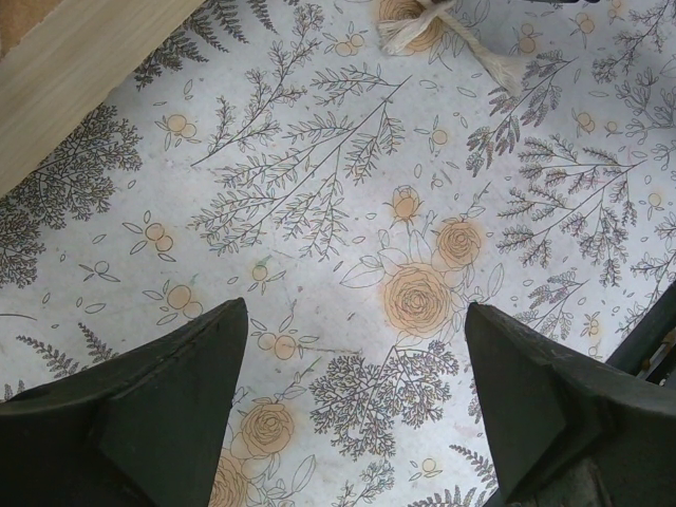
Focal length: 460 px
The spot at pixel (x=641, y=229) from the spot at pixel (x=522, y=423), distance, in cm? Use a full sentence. The spot at pixel (x=641, y=229) and the spot at pixel (x=522, y=423) sit about 24.3 centimetres from each other.
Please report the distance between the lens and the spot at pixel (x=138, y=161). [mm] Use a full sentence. Seen from the camera, the spot at pixel (x=138, y=161) lies at a depth of 248 millimetres.
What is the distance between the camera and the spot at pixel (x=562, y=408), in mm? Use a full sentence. In camera coordinates, the spot at pixel (x=562, y=408) has a depth of 77 millimetres.
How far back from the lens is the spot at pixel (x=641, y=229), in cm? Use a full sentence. Measured from the camera, the spot at pixel (x=641, y=229) is 27.7 centimetres away.
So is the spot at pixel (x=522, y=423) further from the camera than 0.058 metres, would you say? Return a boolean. True
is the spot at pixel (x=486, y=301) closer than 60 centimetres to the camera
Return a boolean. True
